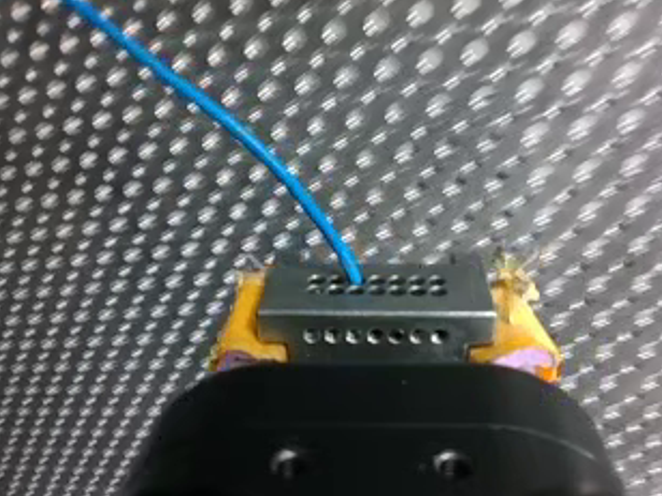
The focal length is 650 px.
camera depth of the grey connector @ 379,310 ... 11.6 centimetres
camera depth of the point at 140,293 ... 40.8 centimetres
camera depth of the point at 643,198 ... 28.2 centimetres
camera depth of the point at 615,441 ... 34.5 centimetres
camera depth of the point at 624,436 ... 34.3 centimetres
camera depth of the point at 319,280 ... 12.6 centimetres
